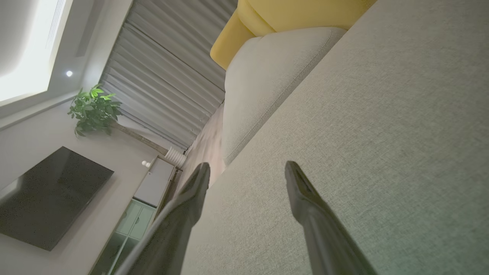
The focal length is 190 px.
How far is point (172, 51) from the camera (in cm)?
329.9
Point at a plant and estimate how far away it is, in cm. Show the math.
Location: (93, 110)
Endpoints: (81, 136), (105, 92)
Apparent span = sqrt((105 - 81)^2 + (136 - 92)^2) = 50 px
Actual span: about 81.5 cm
Distance from the camera = focal length * actual span / apparent span = 190 * 81.5 / 50 = 309.7 cm
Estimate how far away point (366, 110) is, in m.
0.198
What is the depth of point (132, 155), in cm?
319.4
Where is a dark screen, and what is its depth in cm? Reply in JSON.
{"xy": [49, 198], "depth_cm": 195.6}
